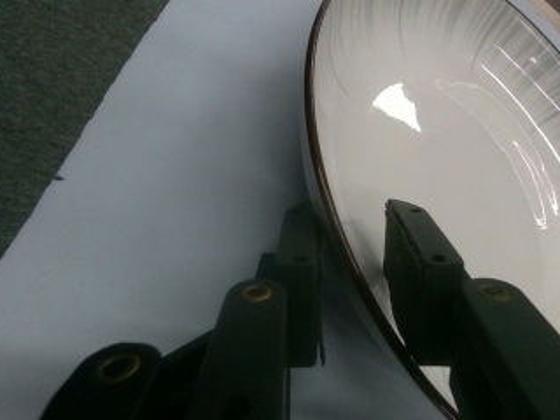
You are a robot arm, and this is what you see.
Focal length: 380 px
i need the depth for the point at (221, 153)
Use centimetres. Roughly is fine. 11cm from the camera.
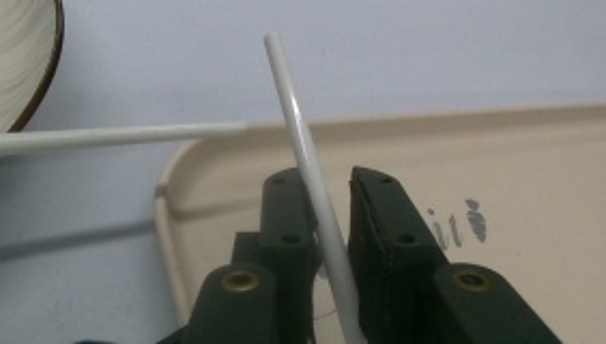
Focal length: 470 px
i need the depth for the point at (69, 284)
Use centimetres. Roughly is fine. 12cm from the camera.
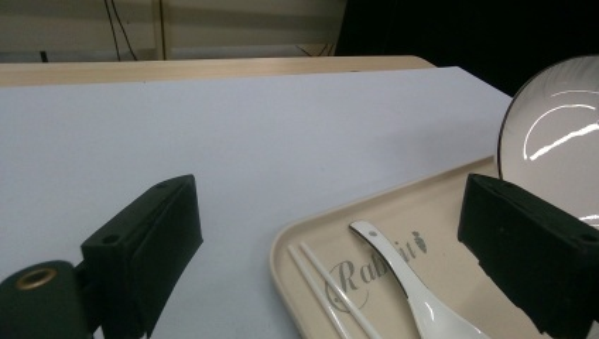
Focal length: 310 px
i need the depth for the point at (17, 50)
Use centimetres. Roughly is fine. 107cm from the camera.
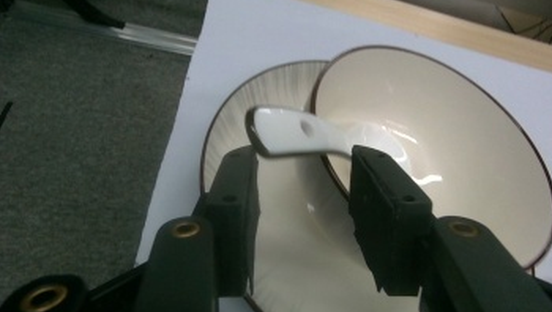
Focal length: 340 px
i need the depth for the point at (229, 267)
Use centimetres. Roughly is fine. 7cm from the camera.
